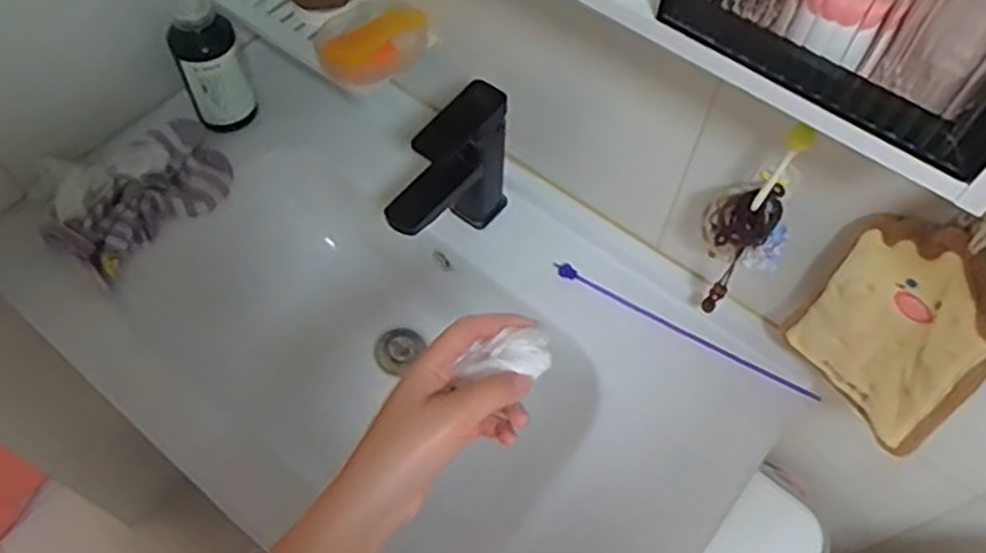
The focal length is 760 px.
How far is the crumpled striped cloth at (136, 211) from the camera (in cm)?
81.7
